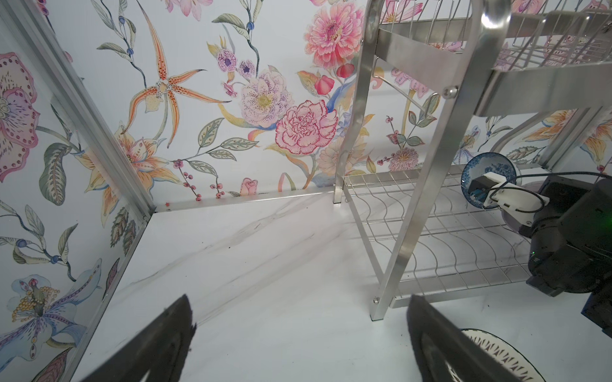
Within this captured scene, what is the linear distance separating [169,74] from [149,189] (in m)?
0.293

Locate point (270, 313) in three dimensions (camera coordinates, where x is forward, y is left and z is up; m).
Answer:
(0.386, 0.062, -0.198)

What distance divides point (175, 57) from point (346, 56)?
341mm

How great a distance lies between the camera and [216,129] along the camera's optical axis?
1.656ft

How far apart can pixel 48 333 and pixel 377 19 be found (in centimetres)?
66.6

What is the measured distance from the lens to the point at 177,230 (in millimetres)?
516

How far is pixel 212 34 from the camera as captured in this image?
0.396 meters

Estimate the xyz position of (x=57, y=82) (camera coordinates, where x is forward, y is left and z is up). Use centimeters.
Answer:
(36.8, 43.8, 17.8)

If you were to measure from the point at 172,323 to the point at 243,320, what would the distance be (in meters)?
0.343

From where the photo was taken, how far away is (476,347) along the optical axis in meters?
0.068

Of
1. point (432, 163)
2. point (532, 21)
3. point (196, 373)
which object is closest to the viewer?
point (432, 163)

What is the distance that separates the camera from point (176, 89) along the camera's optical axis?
1.443ft

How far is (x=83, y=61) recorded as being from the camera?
1.258 feet

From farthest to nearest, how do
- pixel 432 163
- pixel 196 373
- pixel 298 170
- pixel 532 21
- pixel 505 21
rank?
pixel 298 170, pixel 532 21, pixel 196 373, pixel 432 163, pixel 505 21

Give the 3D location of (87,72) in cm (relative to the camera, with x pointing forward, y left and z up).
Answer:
(39.4, 41.2, 20.9)

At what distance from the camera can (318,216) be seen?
54.5cm

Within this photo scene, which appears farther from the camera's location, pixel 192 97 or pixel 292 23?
pixel 192 97

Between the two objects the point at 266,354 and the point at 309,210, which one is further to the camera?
the point at 309,210

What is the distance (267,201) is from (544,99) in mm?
512

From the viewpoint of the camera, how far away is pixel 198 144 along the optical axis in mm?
519

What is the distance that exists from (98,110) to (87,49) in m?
0.108

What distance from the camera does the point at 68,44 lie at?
0.365 m

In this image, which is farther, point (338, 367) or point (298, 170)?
point (298, 170)
